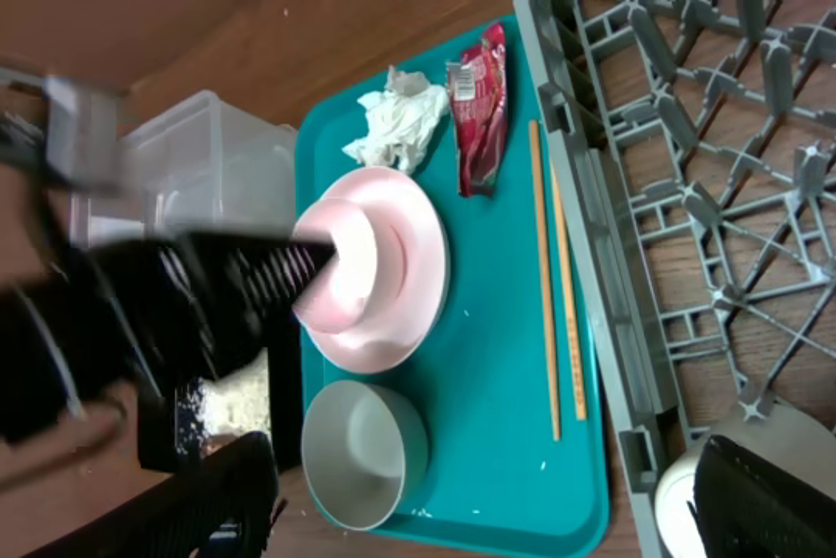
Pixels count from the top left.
<question>Need to know: does aligning with the white bowl at (366,444) require a leftward move of the jaws?</question>
<answer>Yep.</answer>
<question>How far must the arm move sideways so the gripper is aligned with the smaller pink dish at (355,289)?</question>
<answer>Left 109 mm.</answer>
<question>From the tips of the fingers, how far forward along the approach axis is the smaller pink dish at (355,289)?</question>
<answer>~306 mm.</answer>
<question>After going 120 mm forward, am I still short of the white bowl at (366,444)?</question>
<answer>Yep.</answer>
